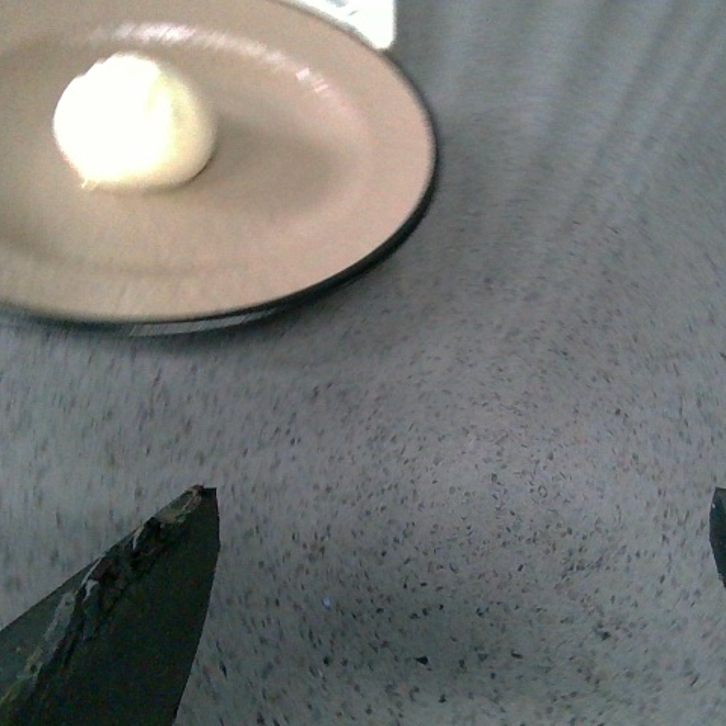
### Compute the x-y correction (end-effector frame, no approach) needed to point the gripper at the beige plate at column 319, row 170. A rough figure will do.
left: 5 cm, up: 1 cm

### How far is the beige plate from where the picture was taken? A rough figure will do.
26 cm

